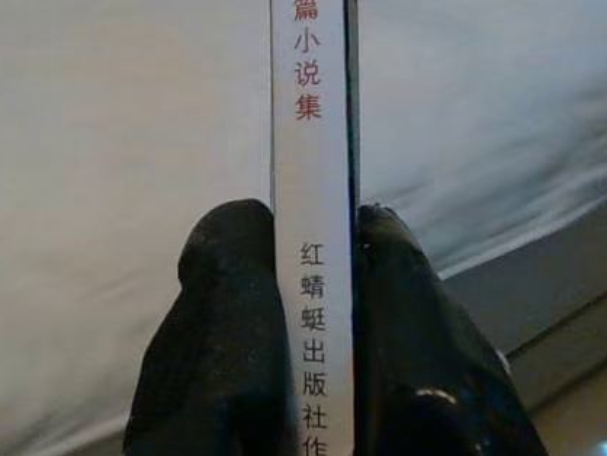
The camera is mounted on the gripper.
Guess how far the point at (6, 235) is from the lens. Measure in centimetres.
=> It's roughly 37.5 centimetres from the lens.
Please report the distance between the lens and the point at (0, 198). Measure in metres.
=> Close to 0.397 metres.
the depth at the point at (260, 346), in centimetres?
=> Approximately 6.2 centimetres.
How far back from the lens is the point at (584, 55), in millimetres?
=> 475 millimetres.
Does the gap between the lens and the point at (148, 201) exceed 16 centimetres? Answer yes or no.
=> yes
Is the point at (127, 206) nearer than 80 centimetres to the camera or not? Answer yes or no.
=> yes
